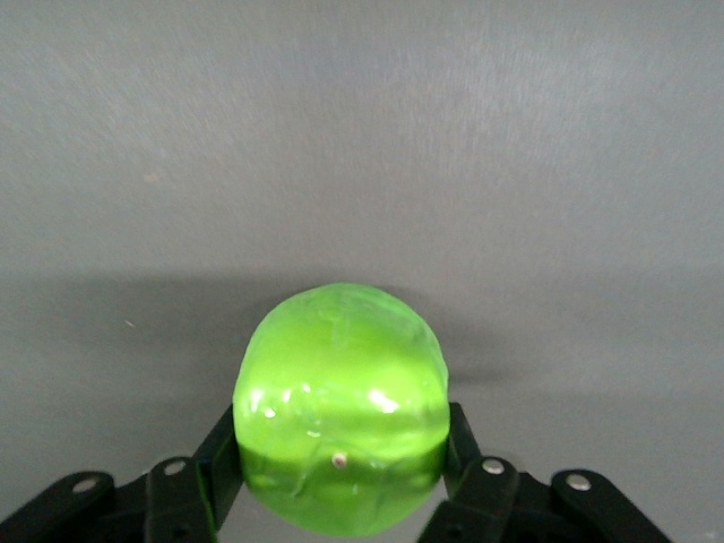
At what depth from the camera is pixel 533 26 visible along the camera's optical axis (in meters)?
0.163

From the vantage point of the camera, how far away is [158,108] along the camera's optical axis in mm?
165

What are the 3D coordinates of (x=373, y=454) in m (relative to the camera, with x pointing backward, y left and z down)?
(-0.115, -0.002, 0.048)

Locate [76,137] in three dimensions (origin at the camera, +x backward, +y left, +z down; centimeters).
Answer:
(-16.6, 11.1, -5.2)

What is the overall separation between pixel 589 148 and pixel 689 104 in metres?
0.042

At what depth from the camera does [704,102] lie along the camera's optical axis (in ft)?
0.554

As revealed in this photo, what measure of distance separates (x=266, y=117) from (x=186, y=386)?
11.5 centimetres

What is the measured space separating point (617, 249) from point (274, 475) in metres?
0.155

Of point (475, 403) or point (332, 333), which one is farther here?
point (475, 403)

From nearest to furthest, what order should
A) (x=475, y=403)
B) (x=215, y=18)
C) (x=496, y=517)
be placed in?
1. (x=496, y=517)
2. (x=215, y=18)
3. (x=475, y=403)

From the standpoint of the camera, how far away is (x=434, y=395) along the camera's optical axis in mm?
124

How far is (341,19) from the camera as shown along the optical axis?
0.162m

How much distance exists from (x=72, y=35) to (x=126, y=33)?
20mm

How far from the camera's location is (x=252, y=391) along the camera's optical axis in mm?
123

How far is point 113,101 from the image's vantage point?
165 mm

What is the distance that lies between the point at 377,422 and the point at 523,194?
10.9cm

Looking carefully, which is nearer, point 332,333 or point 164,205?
point 332,333

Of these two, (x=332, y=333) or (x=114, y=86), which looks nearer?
(x=332, y=333)

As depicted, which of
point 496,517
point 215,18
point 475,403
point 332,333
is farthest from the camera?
point 475,403

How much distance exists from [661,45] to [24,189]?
0.252 m

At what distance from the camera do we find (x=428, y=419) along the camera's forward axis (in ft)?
0.395

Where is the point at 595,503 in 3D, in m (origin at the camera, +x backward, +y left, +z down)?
(-0.095, -0.050, 0.051)

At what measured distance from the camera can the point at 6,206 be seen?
0.557 ft
